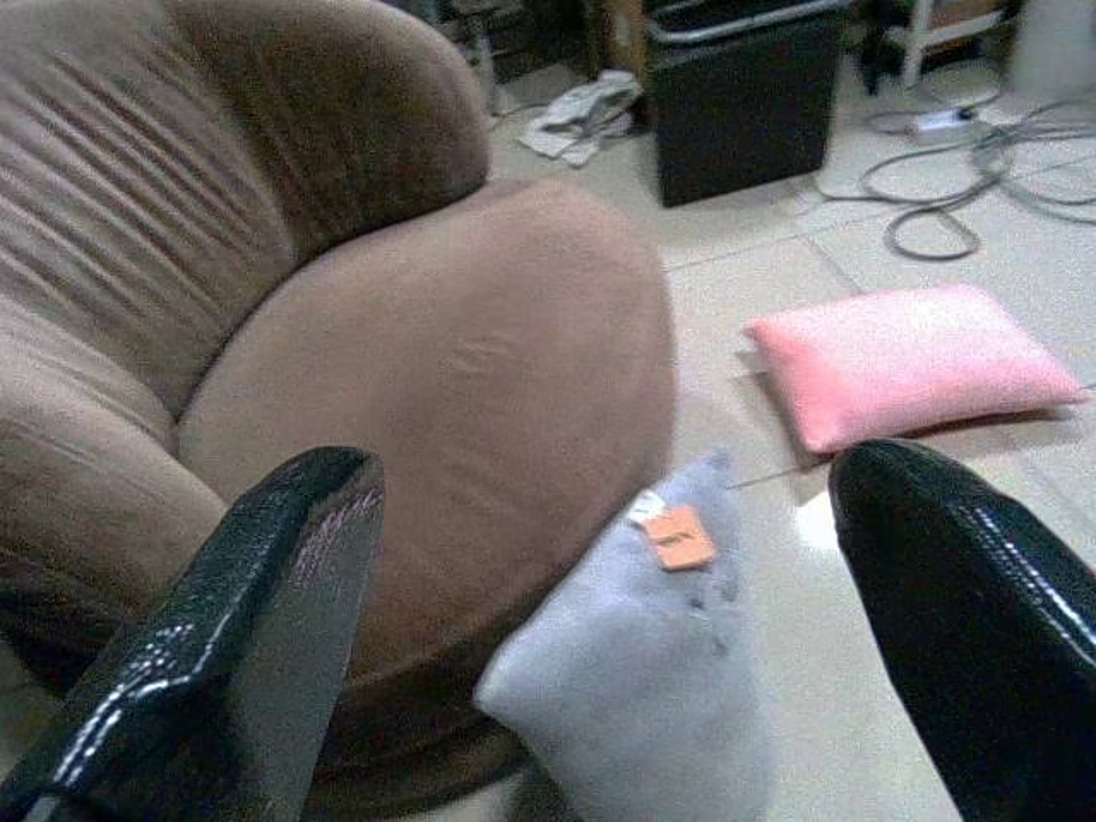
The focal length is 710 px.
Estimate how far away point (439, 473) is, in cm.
58.6
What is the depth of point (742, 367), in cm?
115.3
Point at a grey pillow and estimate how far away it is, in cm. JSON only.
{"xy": [625, 680], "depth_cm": 49.2}
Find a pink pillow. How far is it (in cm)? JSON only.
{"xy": [887, 363], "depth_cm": 96.0}
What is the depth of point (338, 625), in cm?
8.5
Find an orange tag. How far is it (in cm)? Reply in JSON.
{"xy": [679, 538], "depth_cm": 53.1}
